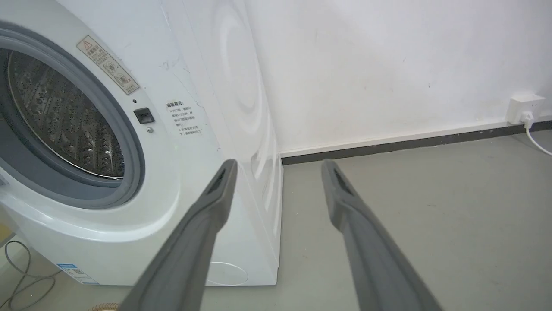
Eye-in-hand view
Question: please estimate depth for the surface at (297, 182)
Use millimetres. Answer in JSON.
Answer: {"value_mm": 837}

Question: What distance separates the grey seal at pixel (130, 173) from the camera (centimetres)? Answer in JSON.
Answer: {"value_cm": 35.8}

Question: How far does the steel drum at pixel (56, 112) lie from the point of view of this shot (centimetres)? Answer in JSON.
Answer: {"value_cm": 49.3}

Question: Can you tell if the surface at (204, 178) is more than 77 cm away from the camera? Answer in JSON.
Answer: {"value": false}

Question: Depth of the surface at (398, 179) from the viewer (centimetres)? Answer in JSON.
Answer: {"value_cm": 74.0}

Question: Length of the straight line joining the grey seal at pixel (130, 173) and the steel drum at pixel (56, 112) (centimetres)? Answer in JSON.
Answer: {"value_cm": 33.7}

